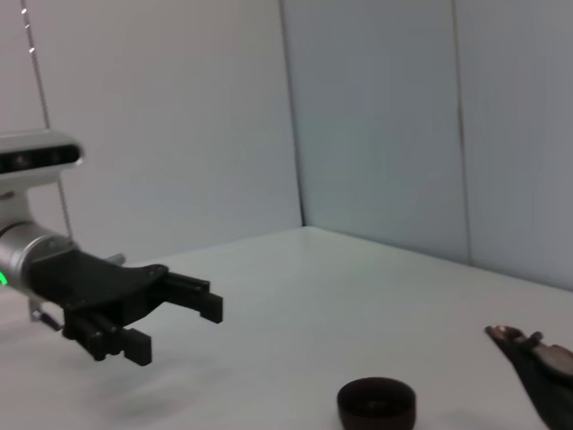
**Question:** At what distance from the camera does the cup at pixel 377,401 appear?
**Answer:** 36.4 cm.

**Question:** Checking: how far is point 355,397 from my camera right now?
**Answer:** 36.3 cm.

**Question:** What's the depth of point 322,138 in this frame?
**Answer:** 91.0 cm.

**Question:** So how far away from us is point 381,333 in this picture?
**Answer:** 53.1 cm.

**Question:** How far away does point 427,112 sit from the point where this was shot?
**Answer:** 69.9 cm.

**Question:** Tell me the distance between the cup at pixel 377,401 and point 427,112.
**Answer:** 43.8 cm.

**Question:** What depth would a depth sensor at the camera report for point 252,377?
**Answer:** 47.1 cm.

